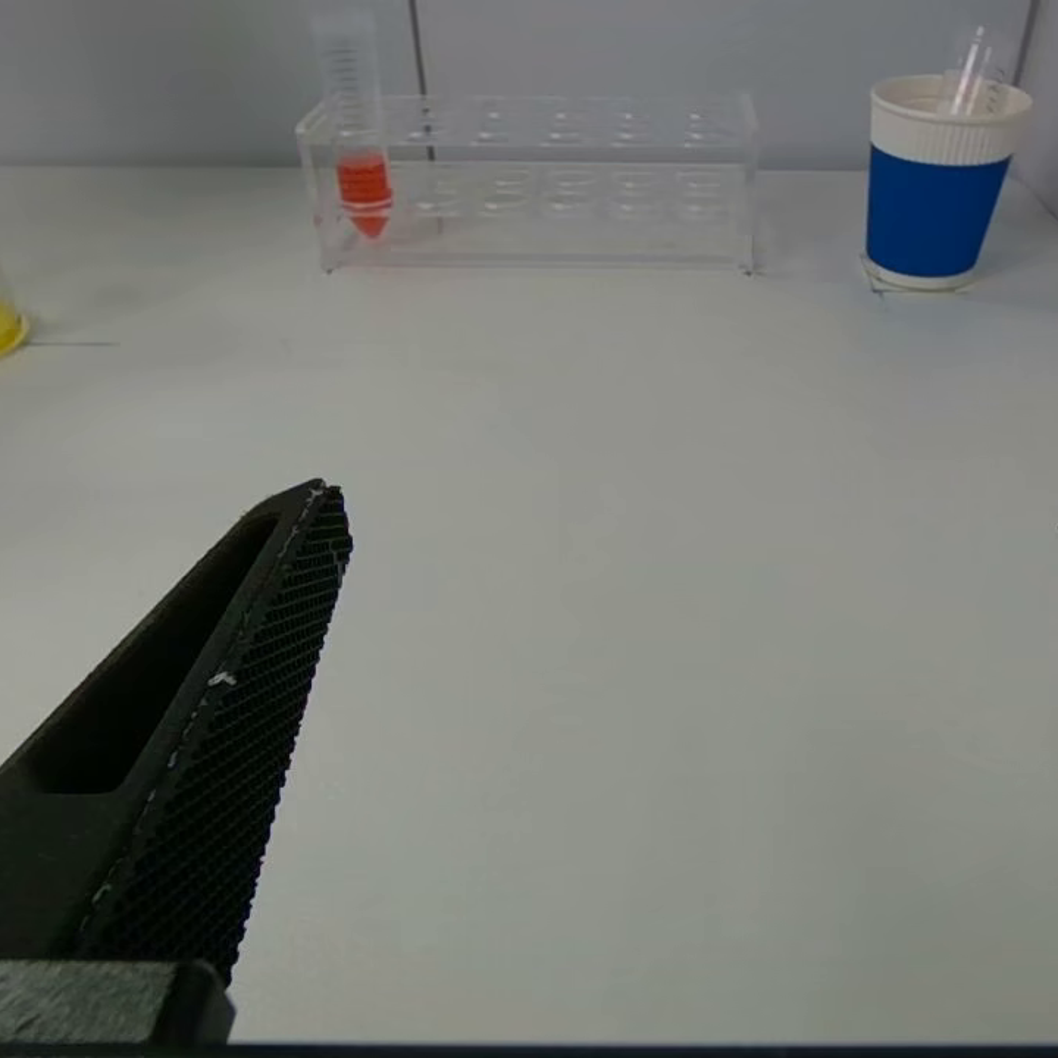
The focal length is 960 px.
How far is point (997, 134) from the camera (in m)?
0.447
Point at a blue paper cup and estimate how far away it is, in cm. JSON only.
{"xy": [942, 152], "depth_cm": 45.1}
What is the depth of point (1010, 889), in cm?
23.6
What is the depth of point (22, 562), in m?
0.333
